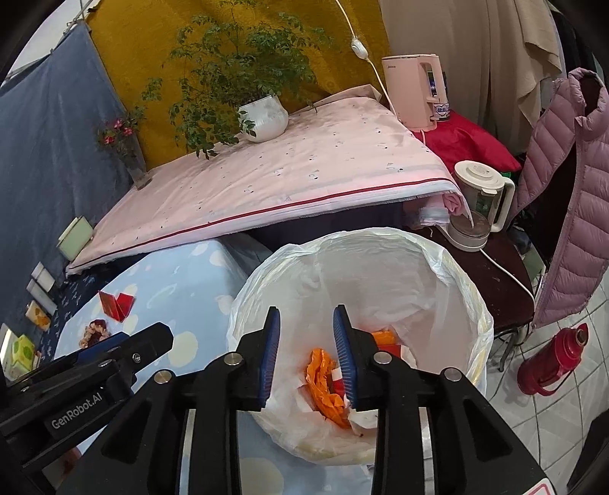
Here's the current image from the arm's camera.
If you stretched a string from the surface at (x=263, y=199) straight to the surface at (x=292, y=403), how long would it be?

11.7 inches

In terms of depth, which comes first from the camera: the surface at (x=292, y=403) or the surface at (x=410, y=160)?

the surface at (x=292, y=403)

In this picture, how far from the camera is the surface at (x=282, y=120)?

24.9 inches

From where this photo was taken, how far away is the surface at (x=467, y=321)?

7.0 inches

Tell me the distance between the camera and the surface at (x=439, y=427).

2.0 inches

Measure the surface at (x=439, y=427) to the surface at (x=410, y=160), straight line.

14.6 inches

Say the depth of the surface at (x=263, y=199).

14.6 inches

How far from the surface at (x=373, y=155) is the surface at (x=282, y=120)?

15.2 inches

